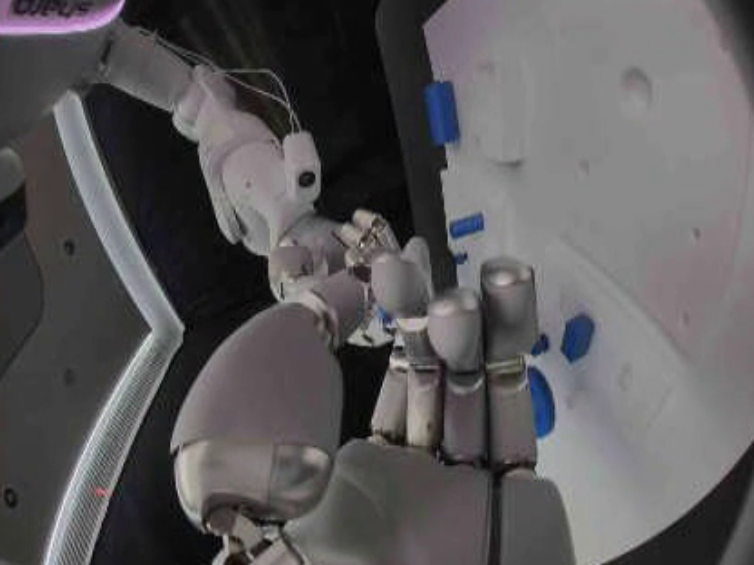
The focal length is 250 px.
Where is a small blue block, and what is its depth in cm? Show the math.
Position in the image: (439, 102)
Edges: (437, 82), (445, 141)
Span in the image = sqrt((445 - 437)^2 + (141 - 82)^2) = 60 px
Real span ≈ 5.3 cm
Distance from the camera = focal length * real span / span in the image = 250 * 5.3 / 60 = 22.1 cm
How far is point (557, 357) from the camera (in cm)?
15.4
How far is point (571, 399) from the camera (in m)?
0.138
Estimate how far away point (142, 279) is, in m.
1.281
